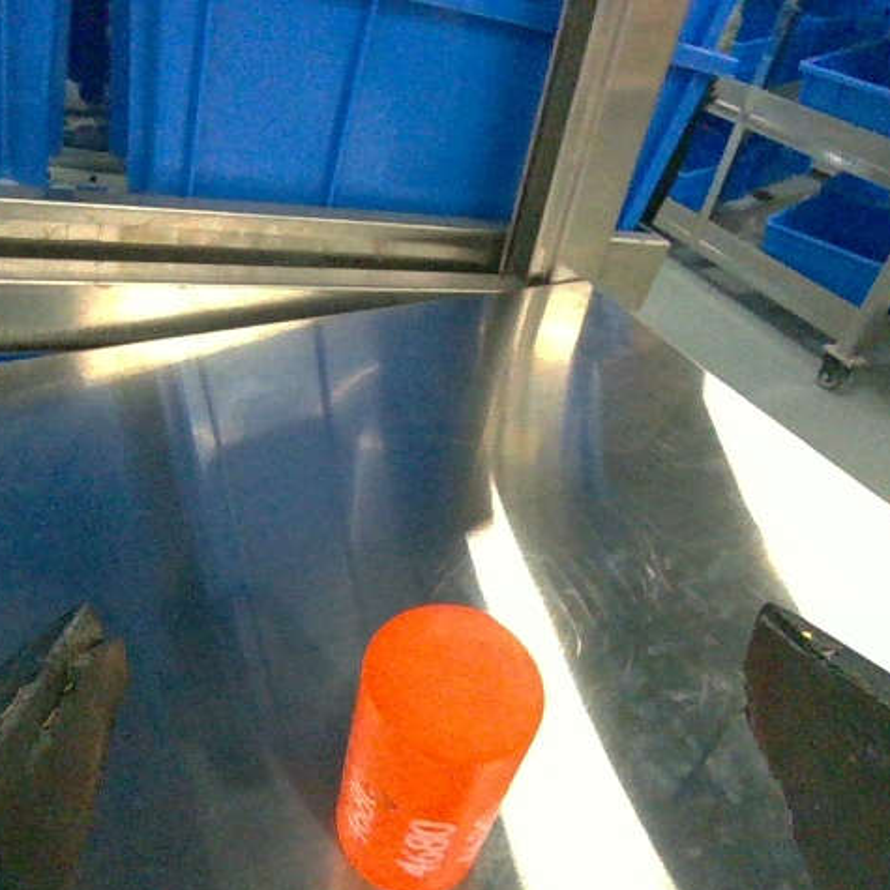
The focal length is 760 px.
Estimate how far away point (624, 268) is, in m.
0.677
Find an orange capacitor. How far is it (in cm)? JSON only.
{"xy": [450, 694], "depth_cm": 18.6}
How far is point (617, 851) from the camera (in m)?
0.246
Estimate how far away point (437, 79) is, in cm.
52.1
